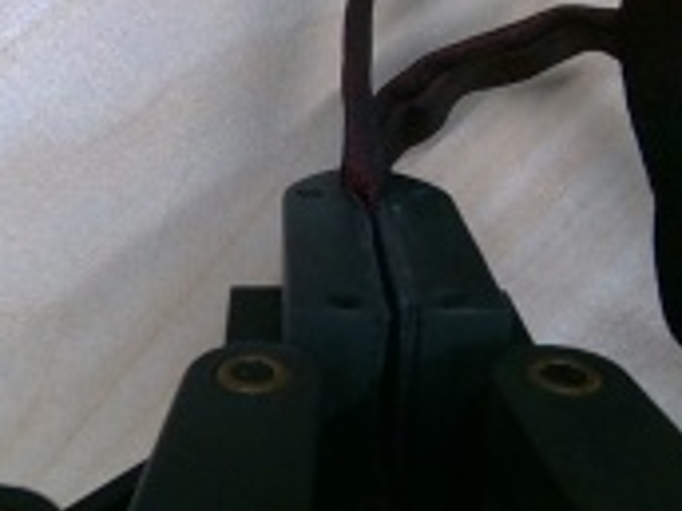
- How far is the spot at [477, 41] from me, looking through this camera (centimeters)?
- 10.8 centimeters
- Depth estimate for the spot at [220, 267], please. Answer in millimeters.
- 116 millimeters
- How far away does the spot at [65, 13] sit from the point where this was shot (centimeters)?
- 11.5 centimeters
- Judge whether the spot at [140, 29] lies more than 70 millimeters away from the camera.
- yes
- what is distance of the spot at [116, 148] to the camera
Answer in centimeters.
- 11.5 centimeters
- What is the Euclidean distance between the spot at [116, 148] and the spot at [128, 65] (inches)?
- 0.4 inches
